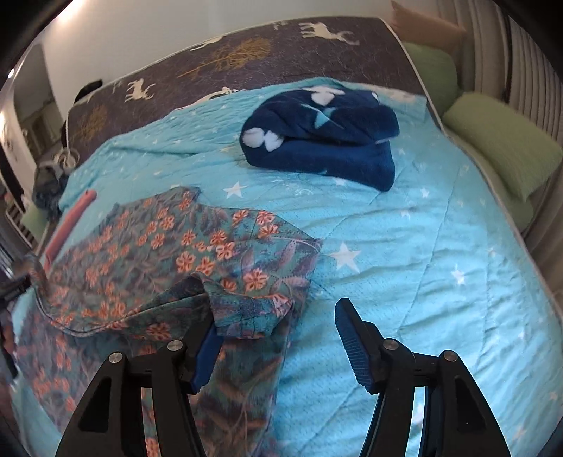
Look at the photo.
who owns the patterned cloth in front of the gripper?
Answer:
can't tell from the photo
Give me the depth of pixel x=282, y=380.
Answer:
about 12.1 cm
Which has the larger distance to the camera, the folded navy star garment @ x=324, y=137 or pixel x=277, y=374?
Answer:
the folded navy star garment @ x=324, y=137
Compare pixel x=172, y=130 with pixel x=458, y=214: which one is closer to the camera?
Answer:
pixel x=458, y=214
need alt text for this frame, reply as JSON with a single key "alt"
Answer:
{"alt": "Black grippers over a partly folded floral cloth on a light blue star-print bed, with a folded navy item behind it"}
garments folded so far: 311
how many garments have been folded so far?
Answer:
311 garments have been folded so far.
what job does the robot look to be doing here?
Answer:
It looks like it's folding laundry on a bed.
